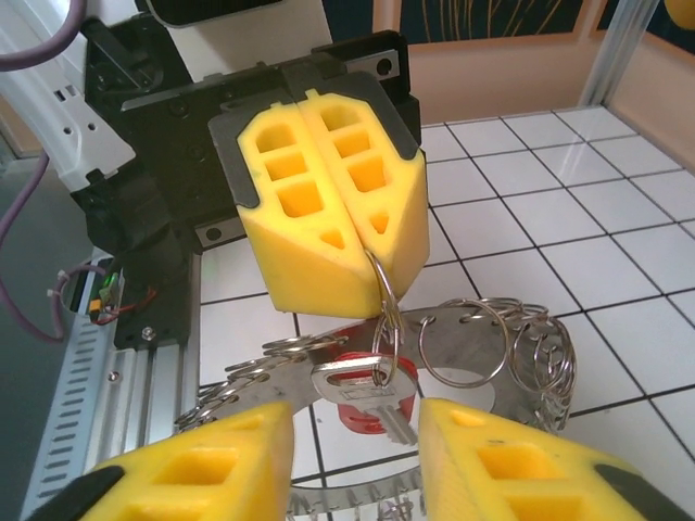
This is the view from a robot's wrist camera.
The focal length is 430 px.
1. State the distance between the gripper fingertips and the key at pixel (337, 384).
0.6 inches from the fingertips.
